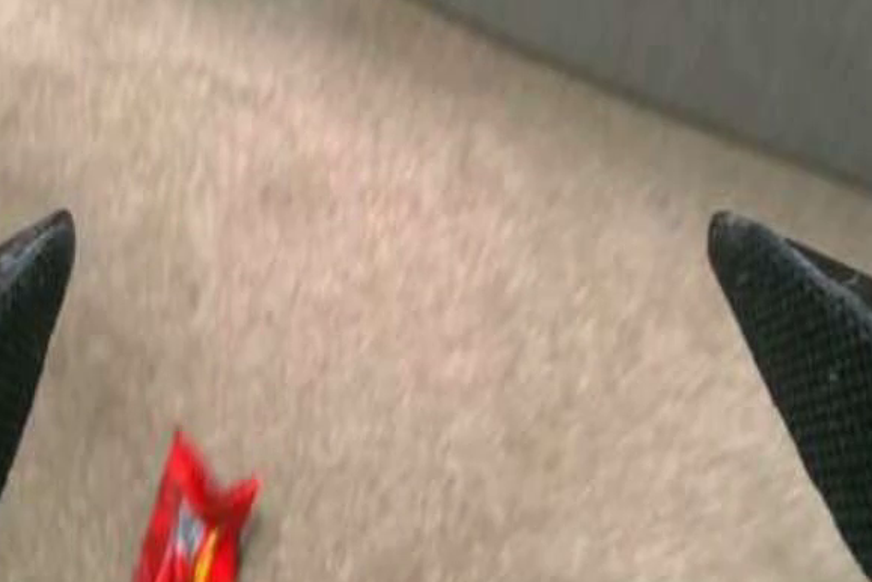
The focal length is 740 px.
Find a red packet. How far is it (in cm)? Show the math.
Position in the image: (185, 573)
Opposite edges: (140, 556), (236, 575)
Apparent size = √((236 - 140)² + (575 - 556)²) = 98 px
Actual size ≈ 3.8 cm
Distance = focal length · actual size / apparent size = 740 · 3.8 / 98 = 28.7 cm
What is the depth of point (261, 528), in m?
0.30
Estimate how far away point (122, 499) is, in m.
0.30
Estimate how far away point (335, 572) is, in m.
0.29
